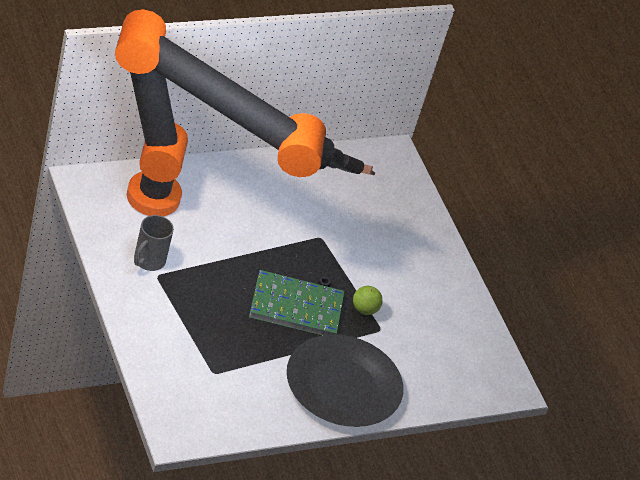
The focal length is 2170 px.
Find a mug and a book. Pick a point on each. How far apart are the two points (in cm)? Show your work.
Mug: at (153, 243), depth ≈ 493.1 cm
Book: at (296, 304), depth ≈ 499.0 cm
Difference across the image ≈ 35.3 cm
Depth difference = 499.0 − 493.1 = 5.9 cm
Distance = √(difference across the image² + depth difference²) = √(35.3² + 5.9²) = 35.8 cm
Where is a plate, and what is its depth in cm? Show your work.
Position in the image: (345, 380)
Edges: (292, 354), (397, 406)
Size in pixels = √((397 − 292)² + (406 − 354)²) = 117 px
True size ≈ 26.3 cm
Distance from the camera = focal length × true size / size in pixels = 2170 × 26.3 / 117 = 487.8 cm
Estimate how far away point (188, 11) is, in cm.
701.7
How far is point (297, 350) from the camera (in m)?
4.891
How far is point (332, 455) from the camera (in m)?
5.859
